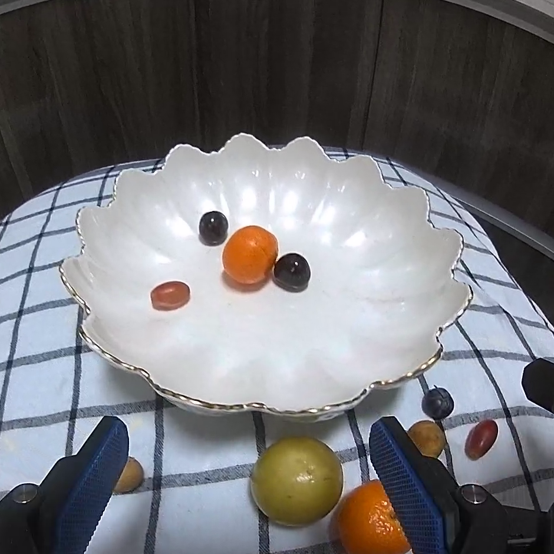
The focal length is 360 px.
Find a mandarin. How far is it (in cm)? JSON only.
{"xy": [250, 263], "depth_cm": 25.7}
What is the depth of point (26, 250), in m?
0.32
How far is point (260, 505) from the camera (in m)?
0.17
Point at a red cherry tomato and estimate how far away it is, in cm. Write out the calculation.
Pixel: (171, 295)
Edge pixels: (151, 300), (189, 292)
Apparent size = √((189 - 151)² + (300 - 292)²) = 39 px
Physical size ≈ 2.9 cm
Distance = focal length · physical size / apparent size = 360 · 2.9 / 39 = 26.8 cm
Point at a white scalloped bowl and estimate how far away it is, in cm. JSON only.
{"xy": [401, 218], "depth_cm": 28.5}
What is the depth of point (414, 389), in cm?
23.1
